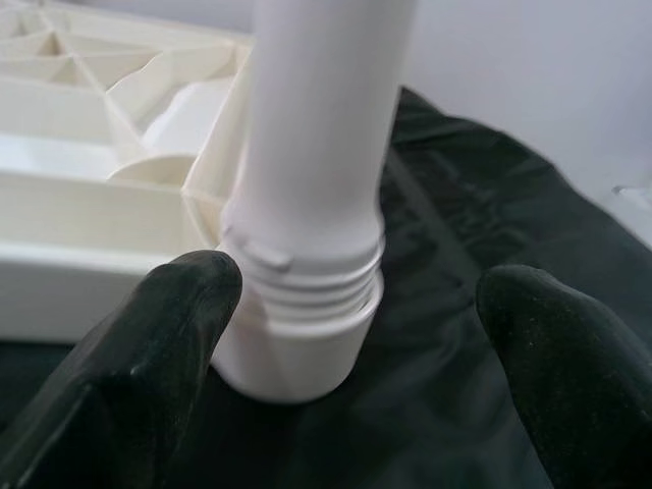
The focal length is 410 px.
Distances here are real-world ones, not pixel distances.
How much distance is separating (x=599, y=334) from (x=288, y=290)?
67 mm

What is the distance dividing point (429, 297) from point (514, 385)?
0.384 ft

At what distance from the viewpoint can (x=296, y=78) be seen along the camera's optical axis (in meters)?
0.081

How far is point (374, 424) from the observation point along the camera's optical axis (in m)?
0.136

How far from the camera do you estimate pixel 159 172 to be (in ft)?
0.564

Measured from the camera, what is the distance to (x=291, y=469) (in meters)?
0.117

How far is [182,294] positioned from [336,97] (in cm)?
4.7

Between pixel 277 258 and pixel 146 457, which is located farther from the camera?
pixel 277 258

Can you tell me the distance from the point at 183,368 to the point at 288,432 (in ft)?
0.240

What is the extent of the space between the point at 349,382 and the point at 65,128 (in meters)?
0.221

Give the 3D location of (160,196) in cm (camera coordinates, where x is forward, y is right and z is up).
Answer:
(14.9, -6.0, 1.6)

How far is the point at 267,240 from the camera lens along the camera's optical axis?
10.1cm

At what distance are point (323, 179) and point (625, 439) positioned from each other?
0.069 m

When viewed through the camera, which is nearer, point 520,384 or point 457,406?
point 520,384

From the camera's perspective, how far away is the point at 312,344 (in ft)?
0.376

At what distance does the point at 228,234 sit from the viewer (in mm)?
108

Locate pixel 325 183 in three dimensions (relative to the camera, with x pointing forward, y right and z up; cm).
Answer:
(9.4, -0.1, 1.3)

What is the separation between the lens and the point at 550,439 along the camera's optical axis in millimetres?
72

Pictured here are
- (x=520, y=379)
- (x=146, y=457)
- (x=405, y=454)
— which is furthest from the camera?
(x=405, y=454)

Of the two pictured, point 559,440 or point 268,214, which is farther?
point 268,214

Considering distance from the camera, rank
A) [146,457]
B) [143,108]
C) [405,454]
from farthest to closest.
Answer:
[143,108], [405,454], [146,457]

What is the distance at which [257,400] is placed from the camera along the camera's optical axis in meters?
0.131

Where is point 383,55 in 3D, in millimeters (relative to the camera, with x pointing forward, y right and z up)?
(80, 11, 36)
